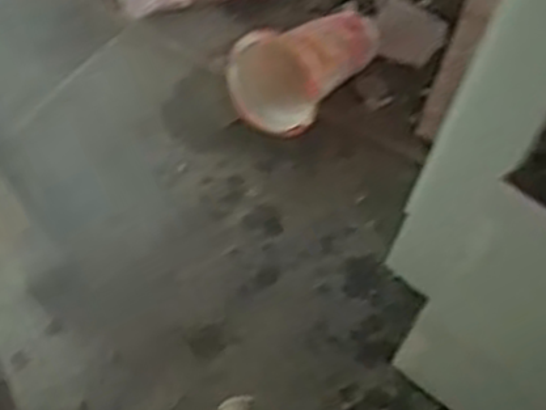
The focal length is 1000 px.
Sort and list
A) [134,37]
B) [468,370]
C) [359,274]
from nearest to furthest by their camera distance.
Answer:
[468,370] < [359,274] < [134,37]

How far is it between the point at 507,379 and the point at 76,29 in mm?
372

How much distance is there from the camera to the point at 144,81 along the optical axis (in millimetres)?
691

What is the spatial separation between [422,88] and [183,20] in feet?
0.56

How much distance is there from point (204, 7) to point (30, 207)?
0.20 metres

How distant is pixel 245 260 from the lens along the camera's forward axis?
63.6 centimetres

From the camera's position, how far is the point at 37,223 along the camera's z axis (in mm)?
625

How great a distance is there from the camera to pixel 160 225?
64.1 cm

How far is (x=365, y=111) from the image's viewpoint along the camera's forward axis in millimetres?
698

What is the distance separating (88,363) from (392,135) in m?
0.26

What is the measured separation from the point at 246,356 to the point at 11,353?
0.14m

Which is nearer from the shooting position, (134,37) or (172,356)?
(172,356)

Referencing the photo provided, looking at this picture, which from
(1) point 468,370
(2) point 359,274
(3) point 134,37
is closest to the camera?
(1) point 468,370

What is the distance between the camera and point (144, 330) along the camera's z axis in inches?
23.85

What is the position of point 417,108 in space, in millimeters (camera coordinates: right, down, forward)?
(96, -66, 711)

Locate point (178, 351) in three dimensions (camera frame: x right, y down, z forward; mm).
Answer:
(-57, 88, 601)

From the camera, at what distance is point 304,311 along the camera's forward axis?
62.1 centimetres

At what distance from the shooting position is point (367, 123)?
694mm

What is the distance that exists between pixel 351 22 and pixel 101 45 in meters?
0.17

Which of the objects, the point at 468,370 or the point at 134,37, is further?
the point at 134,37

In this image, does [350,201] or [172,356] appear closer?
[172,356]

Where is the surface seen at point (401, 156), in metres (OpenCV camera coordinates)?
(0.083, -0.032, 0.684)

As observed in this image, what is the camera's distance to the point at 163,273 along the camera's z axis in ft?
2.05
